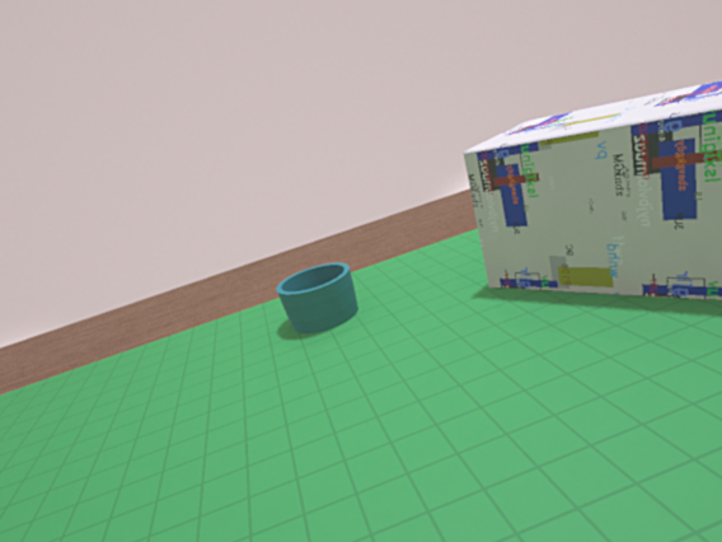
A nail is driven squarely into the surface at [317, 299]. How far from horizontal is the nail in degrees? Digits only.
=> 2
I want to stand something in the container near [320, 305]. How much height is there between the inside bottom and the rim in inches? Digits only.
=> 1
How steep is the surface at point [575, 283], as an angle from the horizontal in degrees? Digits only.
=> 90
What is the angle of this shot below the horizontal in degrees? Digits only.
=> 18
